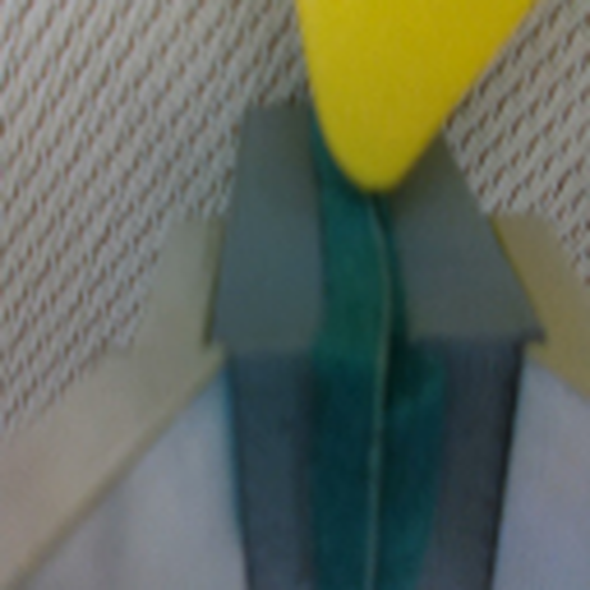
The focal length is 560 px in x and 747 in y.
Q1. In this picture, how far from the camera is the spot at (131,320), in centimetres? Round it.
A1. 11cm.

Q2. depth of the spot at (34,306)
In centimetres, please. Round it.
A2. 10cm.

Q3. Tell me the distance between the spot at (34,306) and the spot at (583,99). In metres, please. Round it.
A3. 0.10m.

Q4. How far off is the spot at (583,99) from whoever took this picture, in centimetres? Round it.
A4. 9cm.

